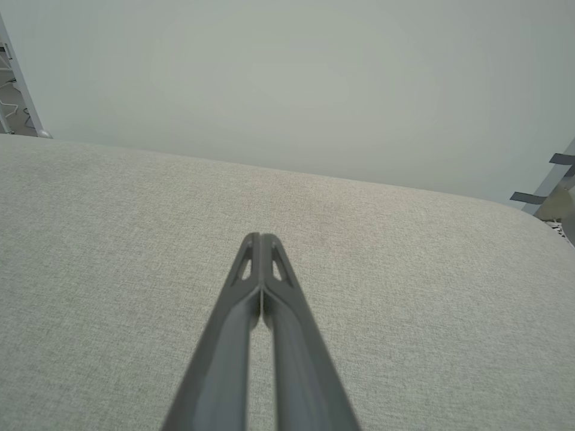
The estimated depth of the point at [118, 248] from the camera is 270 millimetres.
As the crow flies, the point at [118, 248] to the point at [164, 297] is 78 millimetres.
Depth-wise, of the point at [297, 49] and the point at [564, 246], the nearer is the point at [564, 246].
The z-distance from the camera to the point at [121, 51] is 565 millimetres.
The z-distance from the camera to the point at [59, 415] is 167 millimetres.
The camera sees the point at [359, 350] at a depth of 233 millimetres.
